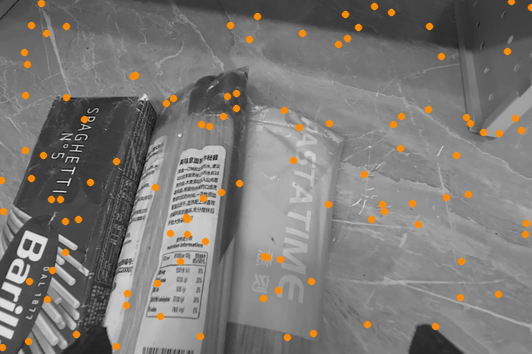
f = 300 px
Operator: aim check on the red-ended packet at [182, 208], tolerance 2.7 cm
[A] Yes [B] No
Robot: [B]
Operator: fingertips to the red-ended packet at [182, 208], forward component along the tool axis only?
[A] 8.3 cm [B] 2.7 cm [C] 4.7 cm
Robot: [A]
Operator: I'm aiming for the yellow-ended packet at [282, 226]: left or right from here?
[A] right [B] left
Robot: [A]
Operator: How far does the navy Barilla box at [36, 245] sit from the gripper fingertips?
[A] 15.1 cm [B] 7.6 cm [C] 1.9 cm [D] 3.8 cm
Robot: [A]
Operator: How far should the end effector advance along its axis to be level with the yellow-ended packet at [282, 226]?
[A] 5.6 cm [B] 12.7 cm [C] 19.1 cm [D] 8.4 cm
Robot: [D]
